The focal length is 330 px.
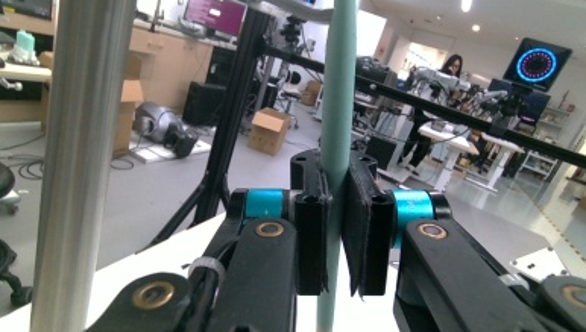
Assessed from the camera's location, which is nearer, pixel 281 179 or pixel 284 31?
pixel 284 31

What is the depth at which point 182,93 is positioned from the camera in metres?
3.203

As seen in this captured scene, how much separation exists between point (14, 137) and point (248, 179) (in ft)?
4.773

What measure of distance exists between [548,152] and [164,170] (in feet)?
6.697

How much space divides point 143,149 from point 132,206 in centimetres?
72.8

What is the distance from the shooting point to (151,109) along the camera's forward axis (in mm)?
2451

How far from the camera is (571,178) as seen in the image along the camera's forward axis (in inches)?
206.02

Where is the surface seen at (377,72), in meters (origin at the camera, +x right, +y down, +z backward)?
(0.945, -1.056, -3.661)

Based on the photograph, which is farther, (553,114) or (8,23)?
(553,114)

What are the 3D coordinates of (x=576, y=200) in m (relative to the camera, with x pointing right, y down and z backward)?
(4.416, 0.544, -5.037)

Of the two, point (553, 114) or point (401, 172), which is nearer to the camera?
point (401, 172)

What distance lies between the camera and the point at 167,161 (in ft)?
7.700

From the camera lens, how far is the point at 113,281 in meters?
0.486

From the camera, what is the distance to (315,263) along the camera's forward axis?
8.3 cm

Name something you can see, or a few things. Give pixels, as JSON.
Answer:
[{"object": "pole", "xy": [90, 153]}]

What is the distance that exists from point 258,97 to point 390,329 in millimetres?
3290

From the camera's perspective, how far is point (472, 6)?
4833mm

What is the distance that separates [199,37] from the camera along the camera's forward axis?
124.53 inches
